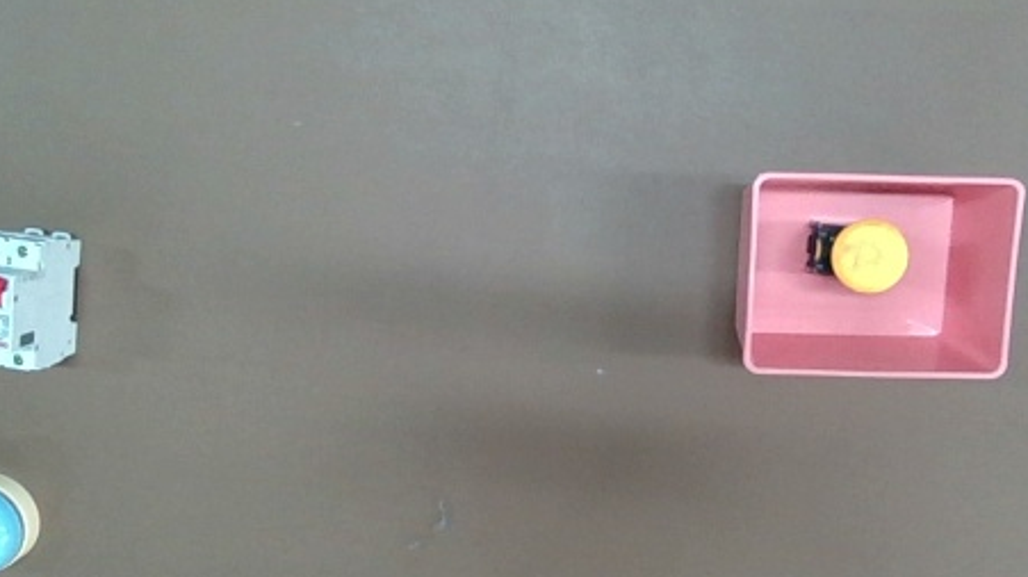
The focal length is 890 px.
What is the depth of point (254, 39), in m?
0.523
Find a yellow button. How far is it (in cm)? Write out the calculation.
Location: (871, 254)
Endpoints: (833, 256), (908, 256)
Size in the image = 908 - 833 = 75 px
Real size ≈ 3.9 cm
Distance from the camera = focal length × real size / size in the image = 890 × 3.9 / 75 = 46.3 cm
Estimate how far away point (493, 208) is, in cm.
53.8
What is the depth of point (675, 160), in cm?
53.2
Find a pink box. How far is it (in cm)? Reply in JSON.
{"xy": [942, 324], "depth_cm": 54.3}
